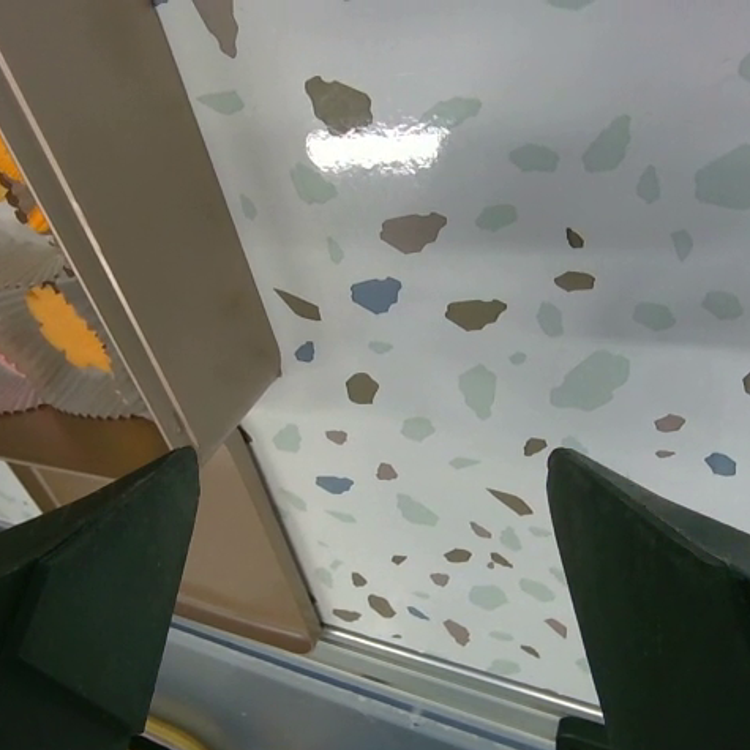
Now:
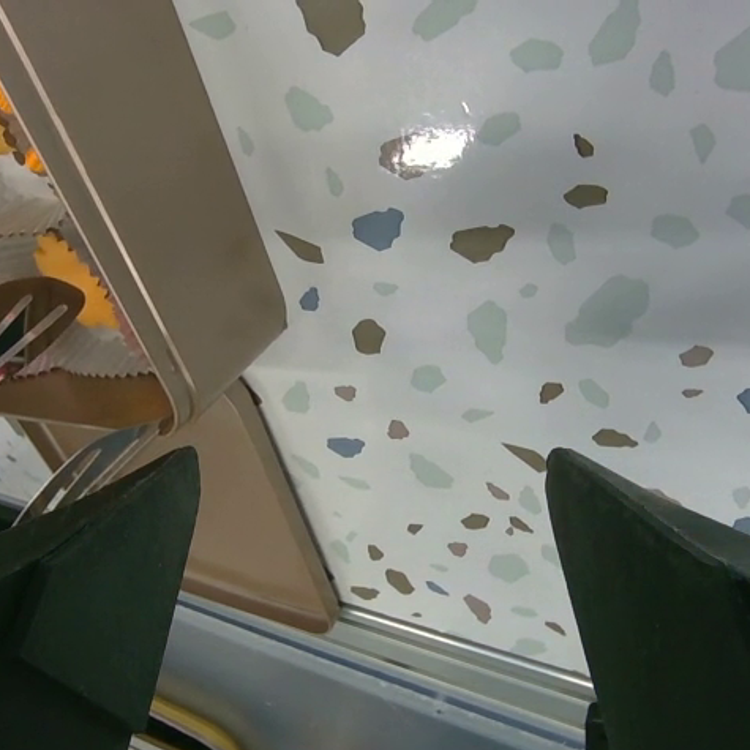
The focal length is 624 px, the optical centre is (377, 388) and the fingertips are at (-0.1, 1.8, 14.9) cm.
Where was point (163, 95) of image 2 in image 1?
[170, 165]
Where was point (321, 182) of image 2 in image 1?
[322, 249]
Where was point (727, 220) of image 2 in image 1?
[701, 311]
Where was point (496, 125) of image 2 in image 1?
[493, 214]
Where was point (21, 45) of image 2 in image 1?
[33, 116]
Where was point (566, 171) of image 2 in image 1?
[557, 258]
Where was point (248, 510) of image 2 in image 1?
[233, 538]
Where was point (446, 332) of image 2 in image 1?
[437, 389]
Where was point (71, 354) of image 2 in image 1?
[61, 393]
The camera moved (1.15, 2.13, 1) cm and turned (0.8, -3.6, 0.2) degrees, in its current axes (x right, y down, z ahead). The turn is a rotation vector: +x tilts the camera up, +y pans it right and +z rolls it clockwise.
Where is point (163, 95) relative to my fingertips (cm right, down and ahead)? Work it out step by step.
Match in image 1: (170, 165)
Lens distortion: small
With the camera's turn undone = (170, 165) rotated by (-0.8, 3.6, -0.2) degrees = (213, 179)
Disparity in y = 179 − 95 = 84 px
Pixels from centre = 179 − 388 = -209 px
Depth = (focal length × move down − pixels from centre × move ahead) / disparity = (624 × 2.13 − (-209) × 1) / 84 = (1329.12 − (-209)) / 84 = 1538.12 / 84 = 18.3 cm
Right of the camera = (x − centre x) × depth / focal length = (163 − 377) × 18.3 / 624 = -6.3 cm
Down from the camera = (y − centre y) × depth / focal length = (95 − 388) × 18.3 / 624 = -8.6 cm
Offset = (right, down, depth) − fingertips = (-6.3, -8.6, 18.3) − (-0.1, 1.8, 14.9) = (-6.2, -10.4, 3.4) cm
If I closed now, would that point be between the fingertips? no
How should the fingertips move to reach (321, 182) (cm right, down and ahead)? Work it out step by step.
Match in image 1: (322, 249)
Lens distortion: small
With the camera's turn undone = (322, 249) rotated by (-0.8, 3.6, -0.2) degrees = (361, 259)
Disparity in y = 259 − 182 = 77 px
Pixels from centre = 259 − 388 = -129 px
Depth = (focal length × move down − pixels from centre × move ahead) / disparity = (624 × 2.13 − (-129) × 1) / 77 = (1329.12 − (-129)) / 77 = 1458.12 / 77 = 18.9 cm
Right of the camera = (x − centre x) × depth / focal length = (321 − 377) × 18.9 / 624 = -1.7 cm
Down from the camera = (y − centre y) × depth / focal length = (182 − 388) × 18.9 / 624 = -6.2 cm
Offset = (right, down, depth) − fingertips = (-1.7, -6.2, 18.9) − (-0.1, 1.8, 14.9) = (-1.6, -8.0, 4.0) cm
If I closed now, would that point be between the fingertips? no
